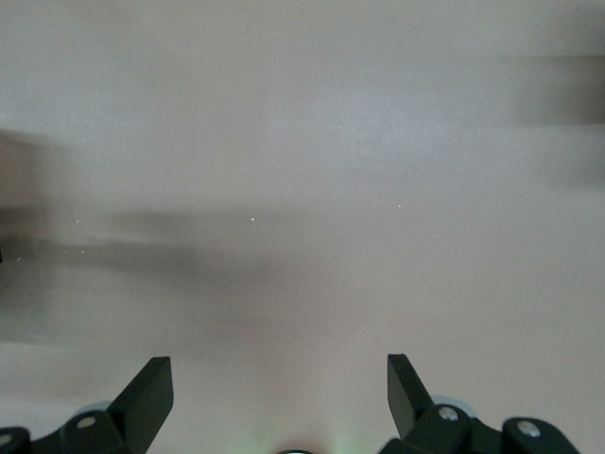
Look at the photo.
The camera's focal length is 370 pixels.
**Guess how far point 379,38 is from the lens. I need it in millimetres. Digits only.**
554

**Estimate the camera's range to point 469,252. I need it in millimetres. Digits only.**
610

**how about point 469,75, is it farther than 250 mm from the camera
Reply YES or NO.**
YES.

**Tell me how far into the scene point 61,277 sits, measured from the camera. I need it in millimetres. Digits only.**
666

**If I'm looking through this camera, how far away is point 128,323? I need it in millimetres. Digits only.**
676

